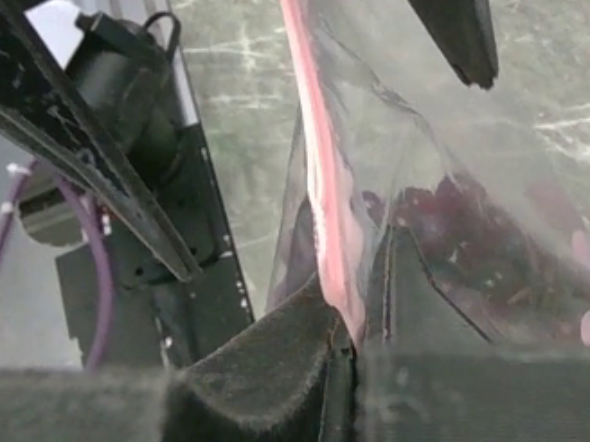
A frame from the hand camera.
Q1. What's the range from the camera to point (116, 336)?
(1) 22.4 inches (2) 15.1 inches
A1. (1)

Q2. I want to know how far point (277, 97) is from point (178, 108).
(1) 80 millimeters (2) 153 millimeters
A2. (1)

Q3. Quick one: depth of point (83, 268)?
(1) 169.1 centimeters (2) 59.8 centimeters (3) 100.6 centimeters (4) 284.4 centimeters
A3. (2)

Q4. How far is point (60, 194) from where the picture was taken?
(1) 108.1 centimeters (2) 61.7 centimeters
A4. (2)

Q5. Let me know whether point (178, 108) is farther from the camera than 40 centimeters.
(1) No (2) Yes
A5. (2)

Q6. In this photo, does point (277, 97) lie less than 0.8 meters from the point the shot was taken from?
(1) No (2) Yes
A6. (2)

